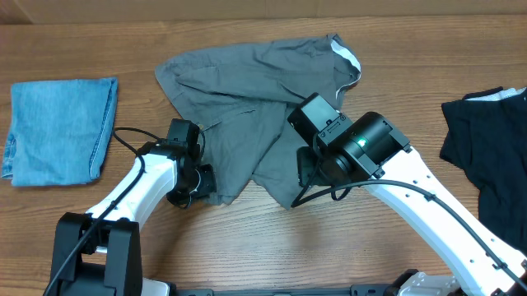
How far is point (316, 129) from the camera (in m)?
0.51
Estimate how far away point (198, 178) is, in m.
0.78
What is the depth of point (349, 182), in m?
0.62
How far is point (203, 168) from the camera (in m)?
0.81
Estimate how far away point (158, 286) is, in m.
0.64
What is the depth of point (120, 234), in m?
0.43
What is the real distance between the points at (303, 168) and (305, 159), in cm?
1.7
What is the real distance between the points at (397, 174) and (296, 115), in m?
0.17
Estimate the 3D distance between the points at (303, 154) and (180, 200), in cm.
31.1
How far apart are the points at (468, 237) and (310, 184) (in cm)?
25.8
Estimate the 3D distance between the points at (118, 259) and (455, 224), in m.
0.38
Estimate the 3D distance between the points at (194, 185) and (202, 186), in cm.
3.5
